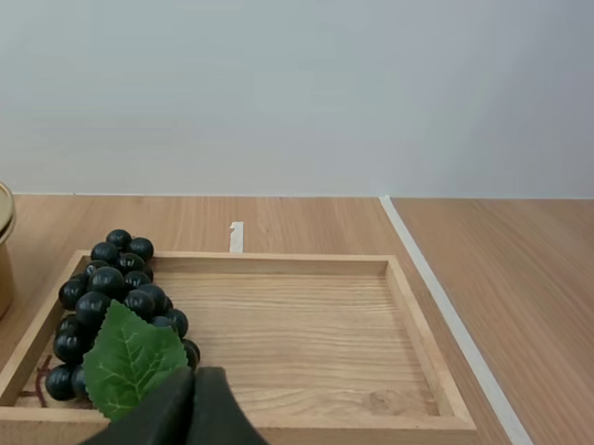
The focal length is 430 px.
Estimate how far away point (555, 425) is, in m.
0.25
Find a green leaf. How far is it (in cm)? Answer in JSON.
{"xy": [135, 353], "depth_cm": 22.3}
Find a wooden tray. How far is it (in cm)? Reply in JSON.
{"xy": [324, 345], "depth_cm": 28.8}
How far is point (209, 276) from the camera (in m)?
0.35
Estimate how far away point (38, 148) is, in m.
0.46
